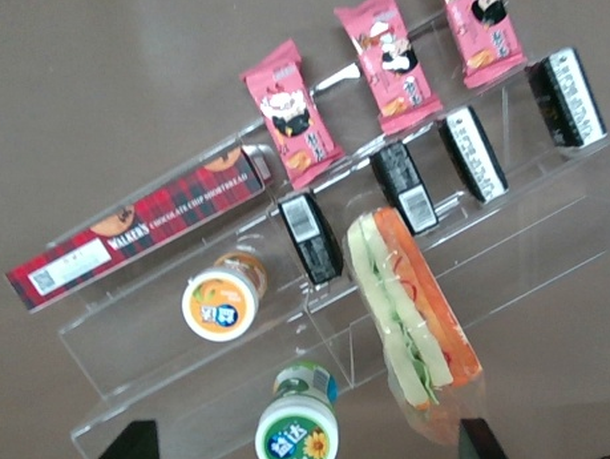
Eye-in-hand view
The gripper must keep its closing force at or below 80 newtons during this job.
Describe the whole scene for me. A clear plastic tiered rack stands on a plain brownish-grey surface, holding several packaged goods. There are pink packets, small black packages with white labels, a long red plaid box, and two white-topped containers with colourful labels. A wrapped item with orange and pale green layers lies near the middle, and two dark gripper tips show at the bottom edge.
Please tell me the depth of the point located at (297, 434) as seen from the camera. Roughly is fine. Estimated at 33 cm.
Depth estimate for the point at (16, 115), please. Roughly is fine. About 56 cm from the camera.
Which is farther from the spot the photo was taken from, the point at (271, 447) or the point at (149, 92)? Probably the point at (149, 92).
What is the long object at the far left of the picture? A red plaid Walkers cookie box
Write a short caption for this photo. Packaged goods around a clear tiered rack
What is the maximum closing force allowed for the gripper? The maximum closing force allowed is 80 newtons.
